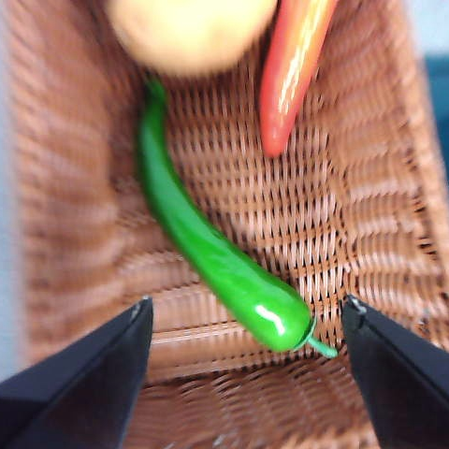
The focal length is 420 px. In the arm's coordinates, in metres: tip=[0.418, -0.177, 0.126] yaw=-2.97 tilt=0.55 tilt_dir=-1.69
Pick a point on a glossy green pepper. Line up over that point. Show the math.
Glossy green pepper: pixel (214, 253)
Going straight down, the gripper lands at: (220, 305)
Error right in the picture ≈ -0.004 m
Error up in the picture ≈ 0.026 m
Picture right, in the arm's axes = (cos(yaw), sin(yaw)) = (cos(-2.97), sin(-2.97)) = (-0.985, -0.171)
Picture up, in the arm's axes = (-sin(yaw), cos(yaw)) = (0.171, -0.985)
Move = error right × picture right + error up × picture up = -0.004 × (-0.985, -0.171) + 0.026 × (0.171, -0.985) = (0.008, -0.025) m
Target = tip + move = (0.418, -0.177) + (0.008, -0.025) = (0.426, -0.202) m
Distance to move = √(0.008² + (-0.025)²) = 0.026 m
Lined up before moving (within 0.02 m)? 0.026 ≥ 0.02, so no
